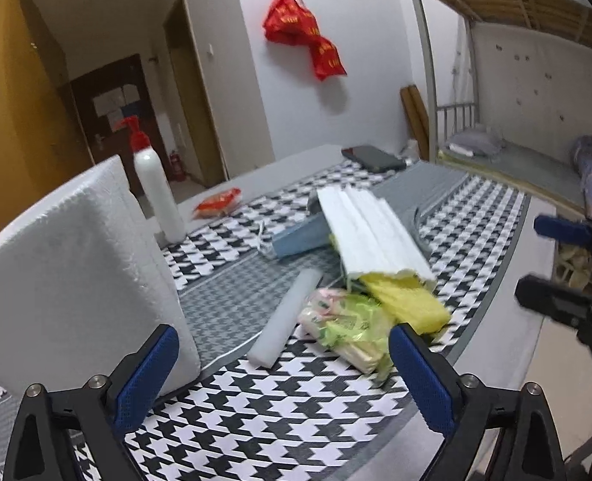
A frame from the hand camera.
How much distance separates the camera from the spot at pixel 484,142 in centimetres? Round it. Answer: 123 centimetres
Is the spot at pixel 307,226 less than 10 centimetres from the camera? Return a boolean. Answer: false
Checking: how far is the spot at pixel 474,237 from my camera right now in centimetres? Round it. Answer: 26 centimetres
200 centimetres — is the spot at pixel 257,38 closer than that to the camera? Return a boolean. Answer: true
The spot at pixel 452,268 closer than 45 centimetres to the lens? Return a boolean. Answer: true
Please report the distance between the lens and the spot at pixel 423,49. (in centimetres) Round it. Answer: 97 centimetres
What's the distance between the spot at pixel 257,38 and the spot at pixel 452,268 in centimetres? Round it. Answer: 144 centimetres
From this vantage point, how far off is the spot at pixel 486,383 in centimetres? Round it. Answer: 13 centimetres
